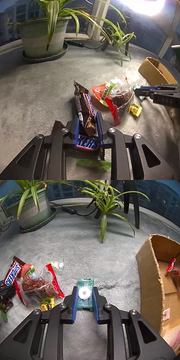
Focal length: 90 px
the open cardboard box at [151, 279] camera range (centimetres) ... 9.0
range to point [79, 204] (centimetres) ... 26.9
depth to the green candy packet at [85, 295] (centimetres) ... 12.0
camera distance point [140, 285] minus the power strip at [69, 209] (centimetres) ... -10.4
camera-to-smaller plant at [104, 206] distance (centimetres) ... 14.0
